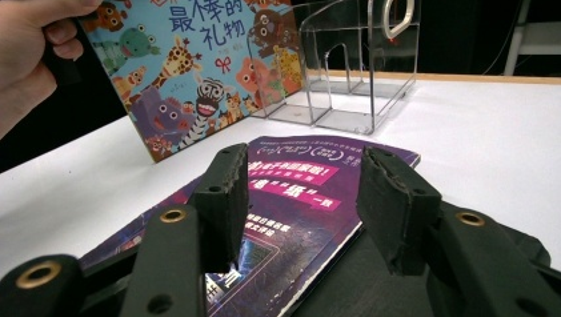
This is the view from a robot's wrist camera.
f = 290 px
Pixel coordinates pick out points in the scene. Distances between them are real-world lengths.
Length of the straight line joining pixel (323, 112) and pixel (479, 123)? Just about 0.173 m.
What is the distance between the camera and pixel (452, 179)? Looks like 0.243 m.
Give me the depth of pixel (148, 24). Looks like 0.326 m.
quick q: pixel (509, 196) farther from cam than pixel (28, 61)? No
